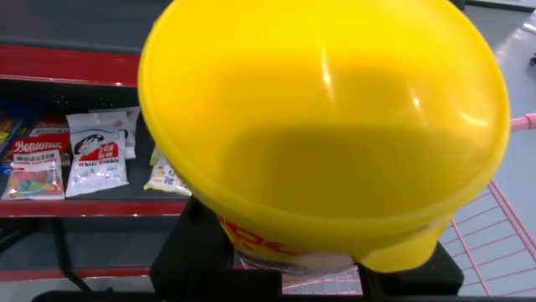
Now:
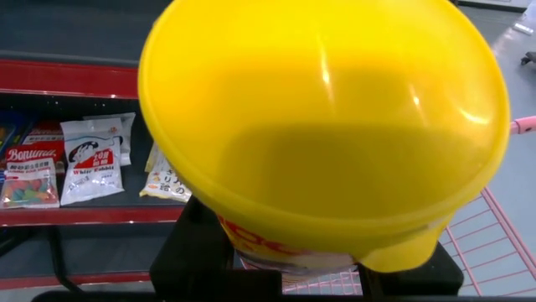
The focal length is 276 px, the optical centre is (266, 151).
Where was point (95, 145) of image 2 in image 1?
[100, 138]
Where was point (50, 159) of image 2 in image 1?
[56, 151]
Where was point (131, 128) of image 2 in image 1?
[136, 122]
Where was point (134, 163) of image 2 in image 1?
[139, 156]
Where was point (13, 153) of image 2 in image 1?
[20, 145]
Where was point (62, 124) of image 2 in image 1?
[68, 117]
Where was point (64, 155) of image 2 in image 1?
[70, 147]
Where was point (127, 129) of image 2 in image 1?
[132, 123]
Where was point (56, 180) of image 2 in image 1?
[62, 172]
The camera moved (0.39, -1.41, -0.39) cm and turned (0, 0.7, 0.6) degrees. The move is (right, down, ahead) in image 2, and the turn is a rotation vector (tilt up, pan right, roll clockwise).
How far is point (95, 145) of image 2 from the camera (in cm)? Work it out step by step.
In image 1: (100, 138)
Lens distortion: small
With the camera's turn undone = (100, 138) rotated by (0, -0.7, -0.6) degrees = (95, 140)
Disparity in y = 140 − 145 = -5 px, too small to triangulate
Depth ≈ 70.1 cm
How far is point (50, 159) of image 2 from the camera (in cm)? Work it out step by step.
In image 1: (56, 151)
Lens distortion: small
With the camera's turn undone = (56, 151) rotated by (0, -0.7, -0.6) degrees = (51, 153)
Disparity in y = 153 − 159 = -6 px, too small to triangulate
Depth ≈ 66.4 cm
